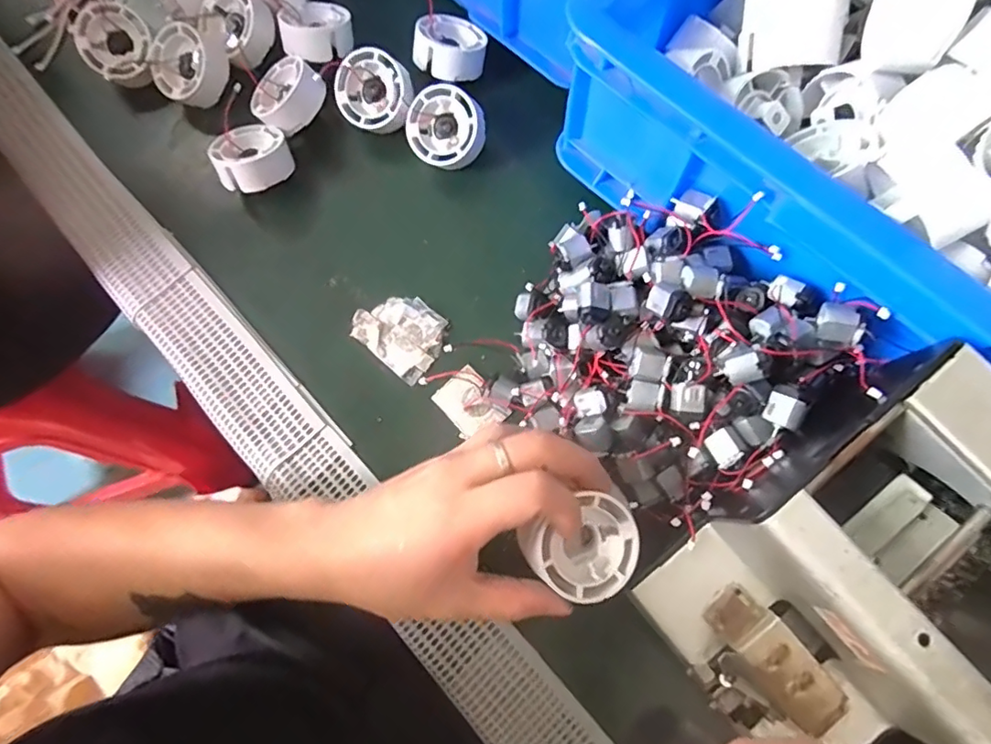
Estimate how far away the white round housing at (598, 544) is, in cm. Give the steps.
Edge pixels: (530, 568), (629, 508)
Real size: about 6.1 cm
Size in the image = sqrt((629 - 530)^2 + (568 - 508)^2) = 116 px
Focal length: about 550 px
Distance from the camera = focal length * real size / size in the image = 550 * 6.1 / 116 = 28.9 cm
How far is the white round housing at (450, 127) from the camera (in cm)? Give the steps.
Edge pixels: (445, 83), (445, 170)
Real size: about 6.4 cm
Size in the image = 170 - 83 = 87 px
Distance from the camera = focal length * real size / size in the image = 550 * 6.4 / 87 = 40.5 cm
